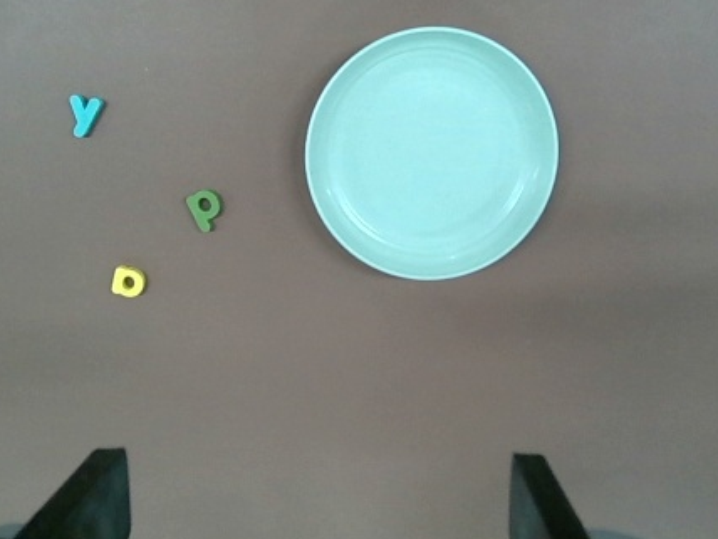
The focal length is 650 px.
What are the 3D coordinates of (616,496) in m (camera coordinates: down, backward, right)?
(0.215, -0.625, 0.245)

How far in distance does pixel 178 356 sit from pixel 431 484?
0.860 ft

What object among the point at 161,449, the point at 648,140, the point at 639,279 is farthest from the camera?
the point at 161,449

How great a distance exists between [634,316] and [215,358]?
371 mm

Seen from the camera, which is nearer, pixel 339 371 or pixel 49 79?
pixel 49 79

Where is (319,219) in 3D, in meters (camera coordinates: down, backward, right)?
(-0.042, -0.541, -0.033)

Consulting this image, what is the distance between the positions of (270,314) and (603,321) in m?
0.291

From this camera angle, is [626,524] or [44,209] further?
[626,524]

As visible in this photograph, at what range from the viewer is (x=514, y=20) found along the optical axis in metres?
0.497

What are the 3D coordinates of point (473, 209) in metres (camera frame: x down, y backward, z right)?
(-0.050, -0.536, 0.095)

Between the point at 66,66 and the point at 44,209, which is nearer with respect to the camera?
the point at 66,66

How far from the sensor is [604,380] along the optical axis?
23.19 inches

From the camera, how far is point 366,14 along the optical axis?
49.4cm

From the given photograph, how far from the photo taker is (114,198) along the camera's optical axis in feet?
1.751

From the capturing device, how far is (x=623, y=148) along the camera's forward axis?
1.731ft

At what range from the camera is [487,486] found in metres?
0.620

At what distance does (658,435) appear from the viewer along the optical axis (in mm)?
607

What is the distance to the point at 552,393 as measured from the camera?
592 mm

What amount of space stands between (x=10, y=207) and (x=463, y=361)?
406 millimetres

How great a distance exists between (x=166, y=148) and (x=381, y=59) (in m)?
0.187

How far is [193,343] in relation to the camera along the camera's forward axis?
57.3 centimetres

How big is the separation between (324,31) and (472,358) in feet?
1.002

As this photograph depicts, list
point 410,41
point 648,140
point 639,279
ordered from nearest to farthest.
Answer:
point 410,41 < point 648,140 < point 639,279
